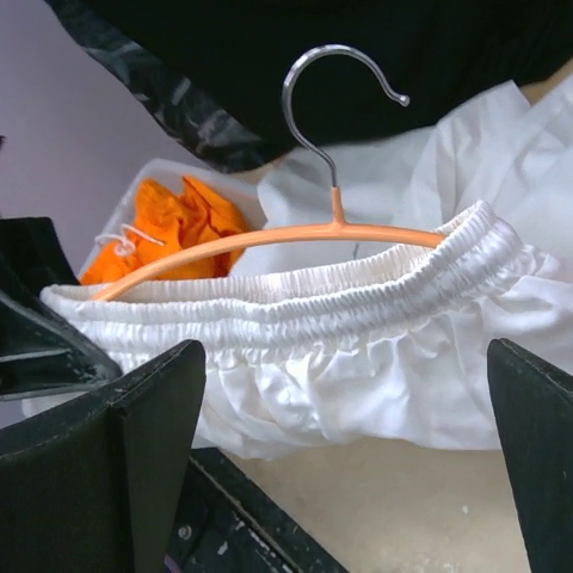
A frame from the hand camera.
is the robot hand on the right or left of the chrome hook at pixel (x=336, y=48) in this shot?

right

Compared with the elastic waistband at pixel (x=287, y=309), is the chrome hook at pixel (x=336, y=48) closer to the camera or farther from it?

farther

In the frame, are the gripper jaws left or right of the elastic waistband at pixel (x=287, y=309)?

right

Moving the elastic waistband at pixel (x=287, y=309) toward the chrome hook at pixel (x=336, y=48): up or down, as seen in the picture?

up

